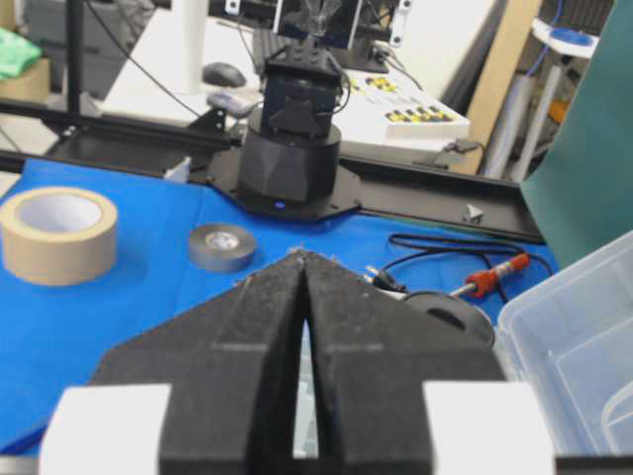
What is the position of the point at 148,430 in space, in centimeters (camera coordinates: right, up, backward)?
(-2.0, -2.2, -7.8)

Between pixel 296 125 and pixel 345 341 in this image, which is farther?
pixel 296 125

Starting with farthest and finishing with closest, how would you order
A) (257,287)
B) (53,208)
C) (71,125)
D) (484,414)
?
(71,125) > (53,208) > (257,287) > (484,414)

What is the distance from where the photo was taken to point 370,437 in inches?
3.03

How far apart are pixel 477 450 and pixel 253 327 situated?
0.132 ft

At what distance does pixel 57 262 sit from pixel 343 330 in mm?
566

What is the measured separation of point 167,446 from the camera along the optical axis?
0.253 ft

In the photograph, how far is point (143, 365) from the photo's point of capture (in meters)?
0.09

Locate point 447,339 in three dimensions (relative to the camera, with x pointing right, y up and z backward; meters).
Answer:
(0.020, -0.014, -0.095)

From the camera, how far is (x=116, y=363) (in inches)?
3.44

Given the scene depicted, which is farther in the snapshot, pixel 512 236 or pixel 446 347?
pixel 512 236

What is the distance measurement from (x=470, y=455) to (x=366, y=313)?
1.45 inches

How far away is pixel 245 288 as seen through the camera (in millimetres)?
125

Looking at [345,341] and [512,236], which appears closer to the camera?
[345,341]

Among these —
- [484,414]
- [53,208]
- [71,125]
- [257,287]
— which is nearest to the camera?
[484,414]

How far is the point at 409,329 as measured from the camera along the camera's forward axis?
101 millimetres

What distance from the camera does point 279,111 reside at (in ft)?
2.35

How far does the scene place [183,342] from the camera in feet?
0.32

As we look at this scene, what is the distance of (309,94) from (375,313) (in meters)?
0.61

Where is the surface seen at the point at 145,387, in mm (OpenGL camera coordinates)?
(-21, -18, -82)

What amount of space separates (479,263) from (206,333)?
0.65m

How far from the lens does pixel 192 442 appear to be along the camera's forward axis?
0.08 m
